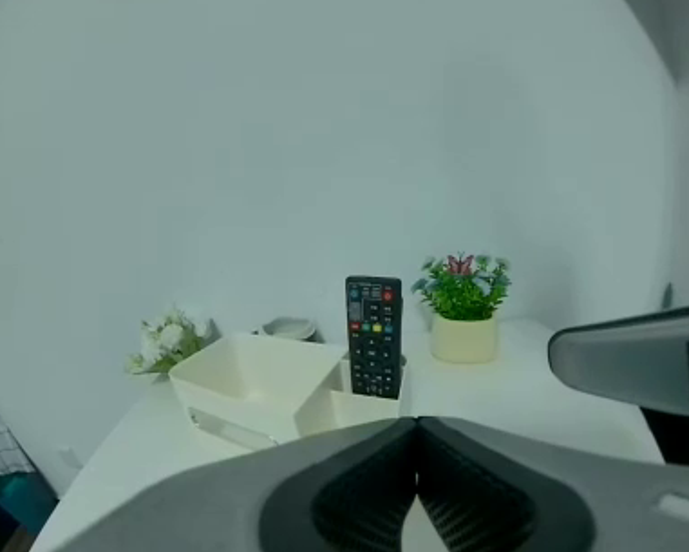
How far back from the lens is the spot at (612,256)? Answer: roughly 51.7 centimetres
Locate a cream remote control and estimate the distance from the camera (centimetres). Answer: I'd need a view that shows the cream remote control, and this one doesn't.
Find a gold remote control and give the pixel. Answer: I can't see the gold remote control here.
